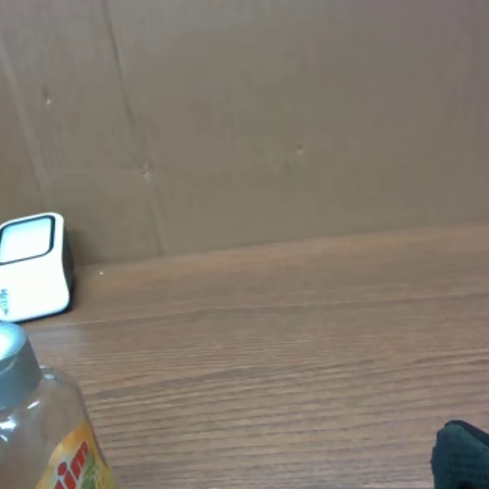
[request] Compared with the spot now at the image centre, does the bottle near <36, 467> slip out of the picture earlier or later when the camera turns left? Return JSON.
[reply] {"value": "later"}
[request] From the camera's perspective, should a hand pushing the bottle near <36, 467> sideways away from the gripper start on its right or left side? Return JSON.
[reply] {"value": "right"}
